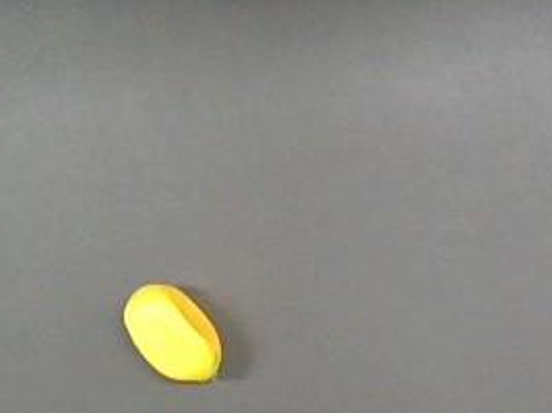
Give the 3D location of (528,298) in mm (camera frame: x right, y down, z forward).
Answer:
(185, 67, 584)

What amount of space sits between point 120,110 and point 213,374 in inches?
8.01

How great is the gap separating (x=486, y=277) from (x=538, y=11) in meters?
0.192

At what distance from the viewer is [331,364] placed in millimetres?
607

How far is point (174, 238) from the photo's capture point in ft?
2.027

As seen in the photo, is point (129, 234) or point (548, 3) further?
point (129, 234)

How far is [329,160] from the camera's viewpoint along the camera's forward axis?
0.597 m

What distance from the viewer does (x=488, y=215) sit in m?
0.583

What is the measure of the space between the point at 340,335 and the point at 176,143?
0.184m

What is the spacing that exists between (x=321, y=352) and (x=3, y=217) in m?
0.253

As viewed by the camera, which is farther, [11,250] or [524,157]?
[11,250]

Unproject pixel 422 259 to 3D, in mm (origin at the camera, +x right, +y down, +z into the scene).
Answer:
(107, 38, 592)

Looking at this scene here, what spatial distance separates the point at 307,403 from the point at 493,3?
1.053 feet

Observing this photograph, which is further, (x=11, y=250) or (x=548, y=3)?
(x=11, y=250)

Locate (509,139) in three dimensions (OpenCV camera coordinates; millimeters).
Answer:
(167, -49, 578)

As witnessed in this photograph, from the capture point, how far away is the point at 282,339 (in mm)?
611

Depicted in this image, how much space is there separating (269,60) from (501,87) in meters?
0.165

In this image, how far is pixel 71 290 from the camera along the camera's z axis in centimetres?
63.1

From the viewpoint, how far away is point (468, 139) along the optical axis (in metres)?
0.582

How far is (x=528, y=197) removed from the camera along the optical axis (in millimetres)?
578

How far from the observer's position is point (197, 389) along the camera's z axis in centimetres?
62.3
